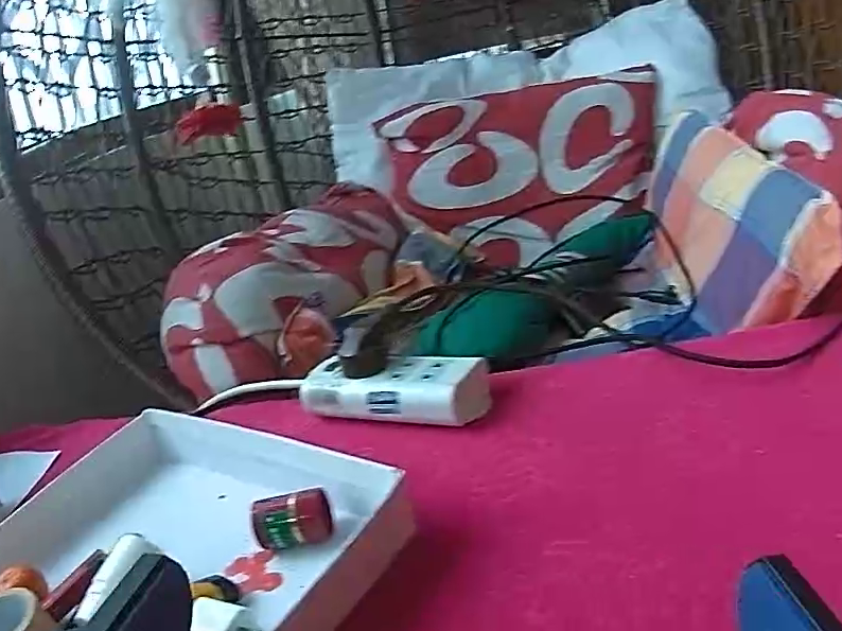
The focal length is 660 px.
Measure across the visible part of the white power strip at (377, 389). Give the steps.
Actual size: about 13.7 cm
Opposite edges: (300, 388), (490, 392)
Size in pixels = sqrt((490 - 300)^2 + (392 - 388)^2) = 190 px
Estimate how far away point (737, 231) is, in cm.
47.9
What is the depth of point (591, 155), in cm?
80.1
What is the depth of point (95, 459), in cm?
42.1
